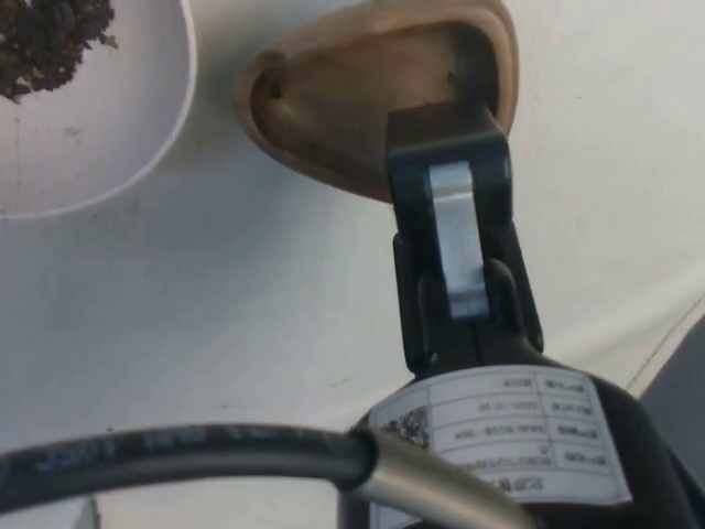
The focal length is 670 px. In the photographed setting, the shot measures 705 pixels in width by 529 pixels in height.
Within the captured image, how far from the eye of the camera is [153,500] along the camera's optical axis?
1.517ft

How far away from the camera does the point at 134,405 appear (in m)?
0.398

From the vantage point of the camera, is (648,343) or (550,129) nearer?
(550,129)

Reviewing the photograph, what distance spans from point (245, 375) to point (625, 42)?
0.274 m

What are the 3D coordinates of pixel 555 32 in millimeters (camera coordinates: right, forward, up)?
(93, 312, 113)

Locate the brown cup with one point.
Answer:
(364,94)

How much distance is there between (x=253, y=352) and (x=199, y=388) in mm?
41

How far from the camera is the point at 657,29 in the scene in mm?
325

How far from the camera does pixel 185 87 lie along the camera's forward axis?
0.751ft

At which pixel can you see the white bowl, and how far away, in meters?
(121, 143), 0.248 meters

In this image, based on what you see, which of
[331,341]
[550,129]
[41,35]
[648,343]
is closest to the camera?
[41,35]

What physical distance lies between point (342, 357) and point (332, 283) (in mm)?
63

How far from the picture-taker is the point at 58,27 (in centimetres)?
24.8

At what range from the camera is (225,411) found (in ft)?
1.388

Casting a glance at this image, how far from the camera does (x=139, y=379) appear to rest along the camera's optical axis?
0.385 metres

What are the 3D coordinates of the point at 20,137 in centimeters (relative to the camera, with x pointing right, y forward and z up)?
(-12.6, 25.6, 5.3)

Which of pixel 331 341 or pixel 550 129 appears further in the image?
pixel 331 341

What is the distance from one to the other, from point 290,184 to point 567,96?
0.477ft

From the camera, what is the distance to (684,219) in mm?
421
